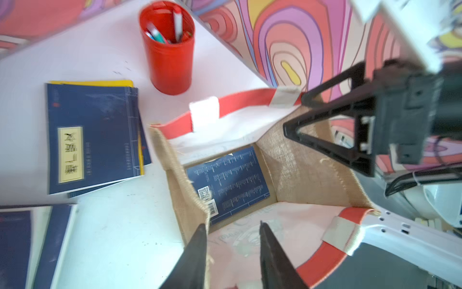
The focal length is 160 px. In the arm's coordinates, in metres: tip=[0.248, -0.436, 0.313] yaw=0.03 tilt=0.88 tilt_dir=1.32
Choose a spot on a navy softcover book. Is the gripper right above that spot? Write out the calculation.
Navy softcover book: pixel (229, 180)
Spot straight below the gripper: (189, 215)
Error right in the image ≈ 0.093 m
Error up in the image ≈ 0.075 m
Image right, in the arm's axes = (cos(yaw), sin(yaw)) = (cos(0.03), sin(0.03)) = (1.000, 0.030)
Image up, in the arm's axes = (-sin(yaw), cos(yaw)) = (-0.030, 1.000)
Move = error right × image right + error up × image up = 0.093 × (1.000, 0.030) + 0.075 × (-0.030, 1.000) = (0.091, 0.078) m
Goal = tip + move = (0.248, -0.436) + (0.091, 0.078) = (0.339, -0.358) m
Distance to move = √(0.091² + 0.078²) = 0.120 m
Lined up (within 0.02 m)? 0.120 ≥ 0.02, so no
